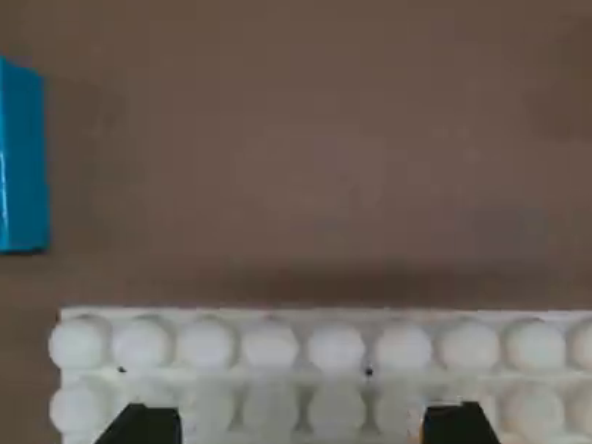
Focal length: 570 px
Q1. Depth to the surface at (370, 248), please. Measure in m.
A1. Depth: 0.301 m.

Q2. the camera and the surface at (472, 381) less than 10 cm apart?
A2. No

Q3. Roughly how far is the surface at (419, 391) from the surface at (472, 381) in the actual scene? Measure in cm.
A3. I'd say 2.7 cm.

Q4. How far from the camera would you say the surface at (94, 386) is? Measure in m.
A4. 0.284 m, roughly.

